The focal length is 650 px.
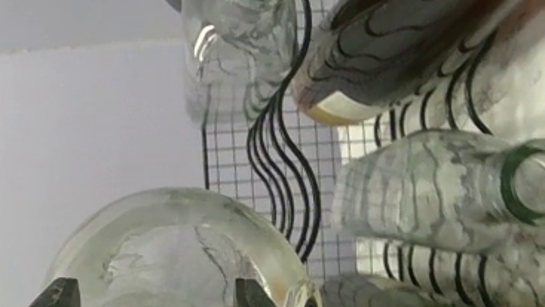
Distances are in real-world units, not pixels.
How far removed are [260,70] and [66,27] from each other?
453 mm

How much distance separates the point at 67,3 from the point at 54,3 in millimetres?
14

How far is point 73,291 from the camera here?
12.8 centimetres

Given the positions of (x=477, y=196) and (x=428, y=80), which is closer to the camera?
(x=477, y=196)

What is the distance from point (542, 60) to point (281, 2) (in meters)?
0.129

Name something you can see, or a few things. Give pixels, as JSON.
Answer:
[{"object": "clear wine bottle", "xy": [174, 251]}]

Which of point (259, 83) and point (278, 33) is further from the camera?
point (259, 83)

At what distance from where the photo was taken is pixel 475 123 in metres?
0.386

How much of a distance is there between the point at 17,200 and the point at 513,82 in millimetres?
531

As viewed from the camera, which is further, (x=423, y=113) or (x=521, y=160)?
(x=423, y=113)

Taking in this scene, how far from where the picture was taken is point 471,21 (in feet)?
0.988

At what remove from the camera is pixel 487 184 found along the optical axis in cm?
25.6

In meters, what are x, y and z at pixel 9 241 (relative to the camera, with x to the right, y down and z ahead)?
(-0.286, 0.094, 0.666)

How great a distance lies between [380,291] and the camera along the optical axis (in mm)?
393

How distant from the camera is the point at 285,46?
0.323 meters

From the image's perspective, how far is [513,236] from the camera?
353 mm

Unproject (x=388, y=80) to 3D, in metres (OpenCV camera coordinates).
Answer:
(0.063, -0.040, 0.377)

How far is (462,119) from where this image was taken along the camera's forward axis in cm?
40.1
